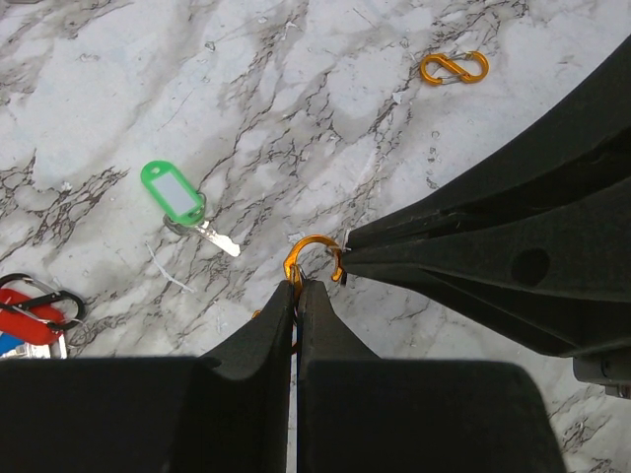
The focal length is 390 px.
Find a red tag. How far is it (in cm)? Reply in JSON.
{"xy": [16, 324], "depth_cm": 21.7}
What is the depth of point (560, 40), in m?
0.290
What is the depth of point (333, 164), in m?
0.258
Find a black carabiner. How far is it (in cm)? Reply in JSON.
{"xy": [53, 295], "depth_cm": 22.4}
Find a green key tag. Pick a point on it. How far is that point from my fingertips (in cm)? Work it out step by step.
Where the fingertips would meet: pixel (300, 289), depth ~ 14.9 cm
Green key tag: pixel (180, 201), depth ~ 23.8 cm
Ahead = object depth - fingertip depth = 23.8 - 14.9 = 8.9 cm
Right of the fingertips ~ -7.8 cm
Down from the fingertips ~ -4.3 cm
Total distance = sqrt(ahead**2 + right**2 + down**2) = sqrt(8.9**2 + (-7.8)**2 + (-4.3)**2) = 12.6 cm
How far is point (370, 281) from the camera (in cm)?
24.9
